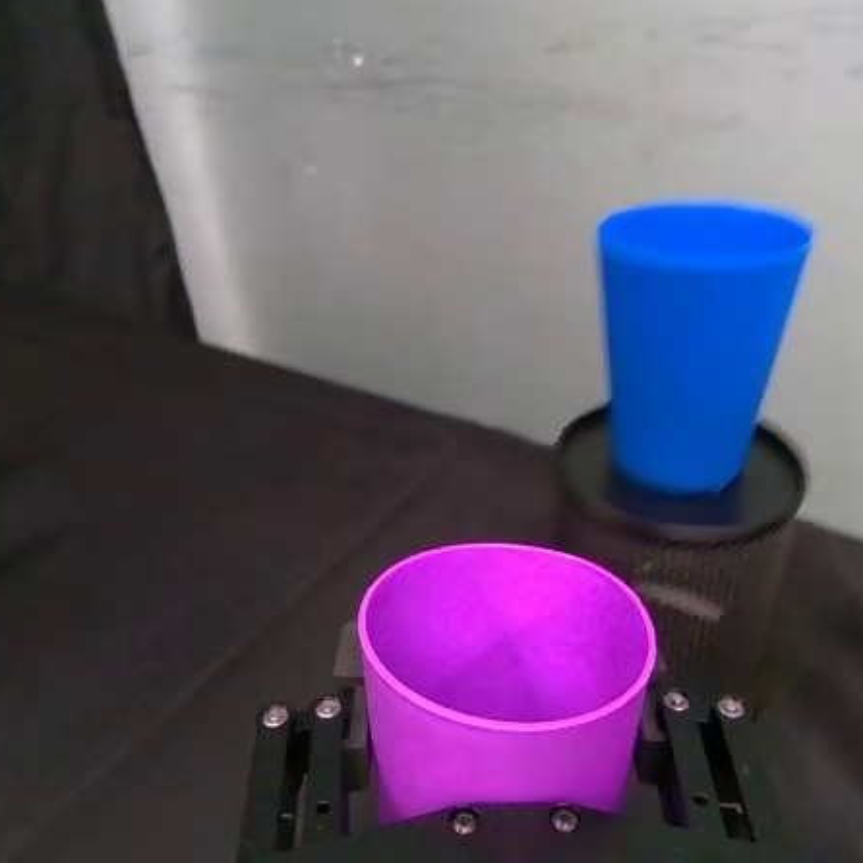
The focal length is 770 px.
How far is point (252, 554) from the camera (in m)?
0.38
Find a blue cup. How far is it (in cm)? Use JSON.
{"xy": [701, 273], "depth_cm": 20.3}
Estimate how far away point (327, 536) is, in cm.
39.0
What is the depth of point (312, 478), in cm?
43.5
